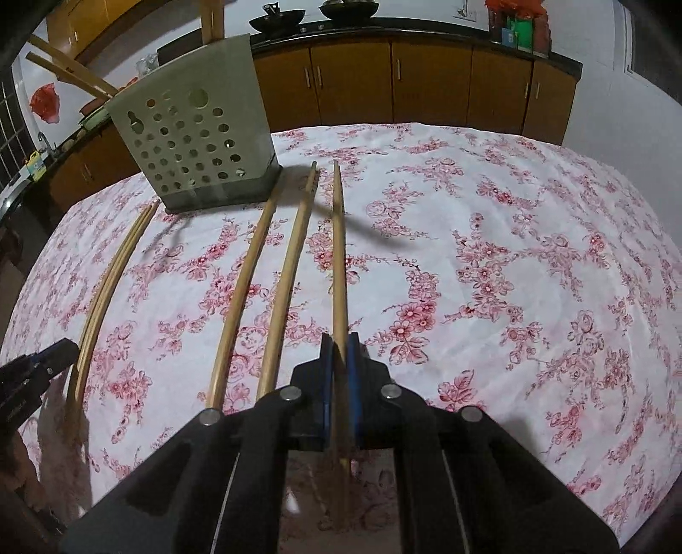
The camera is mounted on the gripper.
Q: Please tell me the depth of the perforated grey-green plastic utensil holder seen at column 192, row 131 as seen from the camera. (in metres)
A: ~0.157m
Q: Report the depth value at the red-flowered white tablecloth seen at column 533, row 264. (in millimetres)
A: ~148mm
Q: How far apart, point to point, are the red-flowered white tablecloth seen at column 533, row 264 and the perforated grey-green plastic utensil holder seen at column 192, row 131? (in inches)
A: ~10.7in
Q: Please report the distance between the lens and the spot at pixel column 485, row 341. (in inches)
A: ~4.8in
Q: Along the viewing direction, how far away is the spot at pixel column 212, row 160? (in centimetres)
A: ~18.3cm
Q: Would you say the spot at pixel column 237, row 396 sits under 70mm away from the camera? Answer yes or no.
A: no
